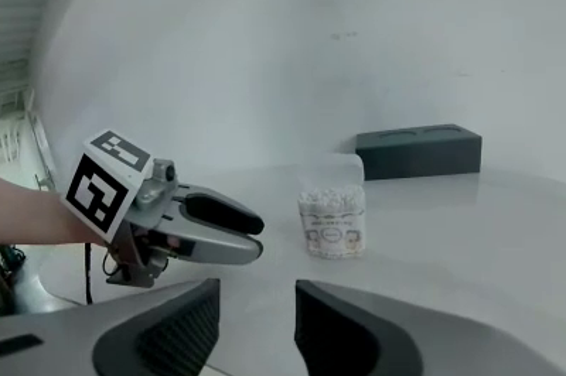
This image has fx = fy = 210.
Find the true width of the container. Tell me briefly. The estimated width of the container is 0.069 meters.
